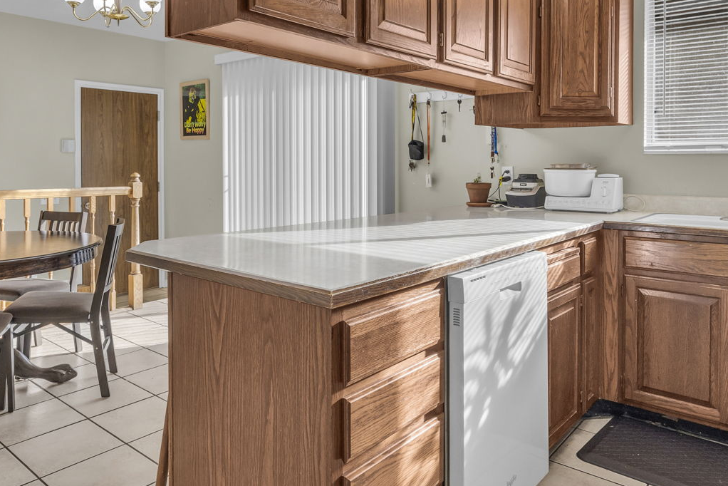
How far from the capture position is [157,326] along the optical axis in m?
4.22

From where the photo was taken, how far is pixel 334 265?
152cm

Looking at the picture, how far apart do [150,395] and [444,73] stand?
2.09m

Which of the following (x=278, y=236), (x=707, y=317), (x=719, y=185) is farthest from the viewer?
(x=719, y=185)

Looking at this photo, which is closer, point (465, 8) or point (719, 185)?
point (465, 8)

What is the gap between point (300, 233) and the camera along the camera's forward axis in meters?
2.20

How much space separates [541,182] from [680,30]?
105 centimetres

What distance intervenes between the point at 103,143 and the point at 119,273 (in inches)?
51.1

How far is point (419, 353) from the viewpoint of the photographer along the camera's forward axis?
5.13 ft

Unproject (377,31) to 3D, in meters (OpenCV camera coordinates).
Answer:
(0.04, -0.72, 1.91)

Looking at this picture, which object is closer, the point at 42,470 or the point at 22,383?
the point at 42,470

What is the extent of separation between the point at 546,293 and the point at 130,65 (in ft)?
16.9

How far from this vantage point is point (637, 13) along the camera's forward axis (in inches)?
122

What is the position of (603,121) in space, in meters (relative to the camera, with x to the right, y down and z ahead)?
(1.23, -0.65, 3.06)

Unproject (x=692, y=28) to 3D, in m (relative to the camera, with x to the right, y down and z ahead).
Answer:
(1.68, -1.12, 3.00)

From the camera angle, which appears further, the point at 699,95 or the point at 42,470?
the point at 699,95

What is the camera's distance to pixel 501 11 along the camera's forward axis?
2.62 metres

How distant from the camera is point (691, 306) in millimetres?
2541

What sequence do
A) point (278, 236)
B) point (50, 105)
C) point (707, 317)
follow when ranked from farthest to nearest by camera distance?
1. point (50, 105)
2. point (707, 317)
3. point (278, 236)

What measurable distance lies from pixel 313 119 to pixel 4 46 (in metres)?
2.88

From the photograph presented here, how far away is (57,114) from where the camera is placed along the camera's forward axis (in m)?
5.25

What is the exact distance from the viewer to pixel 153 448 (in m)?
2.44

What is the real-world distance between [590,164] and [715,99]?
0.67 meters
